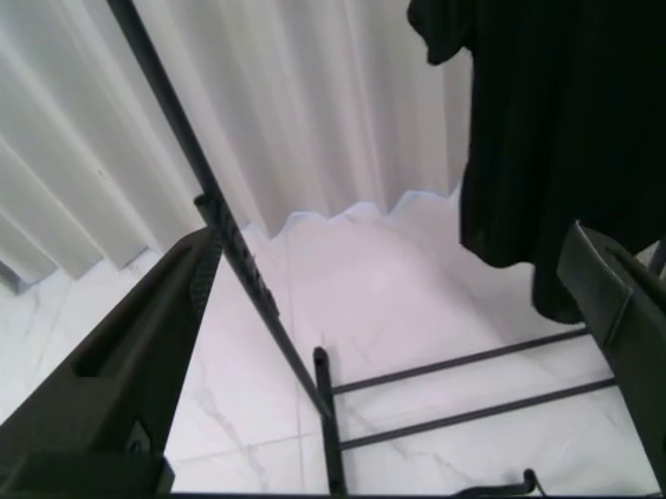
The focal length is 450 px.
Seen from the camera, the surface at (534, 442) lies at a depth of 98.3 centimetres.
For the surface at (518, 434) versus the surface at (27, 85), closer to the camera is the surface at (518, 434).
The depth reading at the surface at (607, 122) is 50.7 centimetres.
